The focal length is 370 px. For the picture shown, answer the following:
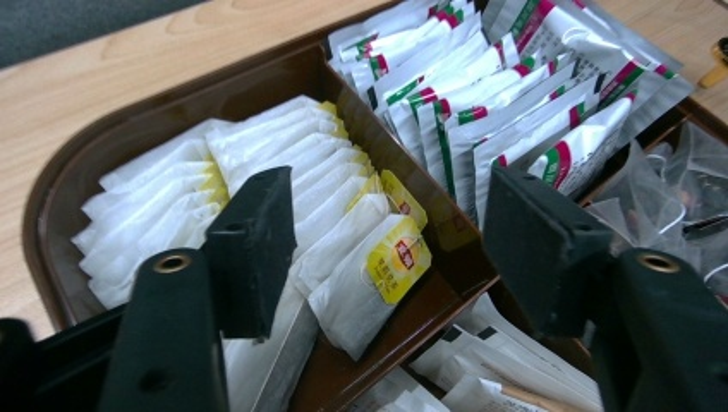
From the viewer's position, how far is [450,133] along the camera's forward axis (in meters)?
0.147

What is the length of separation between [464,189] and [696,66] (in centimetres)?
26.1

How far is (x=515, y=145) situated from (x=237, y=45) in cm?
18.7

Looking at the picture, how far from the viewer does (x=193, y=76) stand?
0.226 metres

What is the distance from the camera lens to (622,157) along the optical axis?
0.635 feet

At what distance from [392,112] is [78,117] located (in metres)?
0.175

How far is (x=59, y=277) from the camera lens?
111 millimetres

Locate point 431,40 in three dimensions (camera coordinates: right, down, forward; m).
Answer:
(0.031, -0.077, 0.172)

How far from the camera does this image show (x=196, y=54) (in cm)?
23.4

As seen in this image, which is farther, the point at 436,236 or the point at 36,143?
the point at 36,143

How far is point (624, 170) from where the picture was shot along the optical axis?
0.152 m

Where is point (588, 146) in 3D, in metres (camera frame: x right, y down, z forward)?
(0.088, -0.024, 0.146)

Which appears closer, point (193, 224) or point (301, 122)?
point (193, 224)

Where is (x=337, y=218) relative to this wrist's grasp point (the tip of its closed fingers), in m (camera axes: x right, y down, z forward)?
(-0.016, 0.010, 0.045)

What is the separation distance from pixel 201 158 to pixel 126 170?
0.092 feet

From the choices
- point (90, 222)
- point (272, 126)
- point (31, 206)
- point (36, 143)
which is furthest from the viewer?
point (36, 143)

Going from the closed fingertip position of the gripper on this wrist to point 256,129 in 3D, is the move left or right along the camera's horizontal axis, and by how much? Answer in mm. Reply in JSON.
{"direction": "left", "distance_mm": 51}

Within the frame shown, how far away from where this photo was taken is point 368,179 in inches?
6.57

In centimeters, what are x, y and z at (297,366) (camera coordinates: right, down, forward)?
(-2.6, 6.3, 14.5)

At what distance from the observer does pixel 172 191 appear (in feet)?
0.475

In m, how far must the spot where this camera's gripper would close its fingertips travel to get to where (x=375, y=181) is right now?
0.062

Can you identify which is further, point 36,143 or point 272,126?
point 36,143

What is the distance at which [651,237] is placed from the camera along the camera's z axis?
14.1 cm

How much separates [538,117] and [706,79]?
20.4 centimetres

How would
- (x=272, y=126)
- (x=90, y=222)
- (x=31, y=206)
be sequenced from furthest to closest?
1. (x=272, y=126)
2. (x=90, y=222)
3. (x=31, y=206)

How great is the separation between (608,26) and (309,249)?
0.169 meters

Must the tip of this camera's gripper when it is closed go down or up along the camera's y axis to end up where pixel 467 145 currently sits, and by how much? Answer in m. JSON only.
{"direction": "up", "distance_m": 0.020}
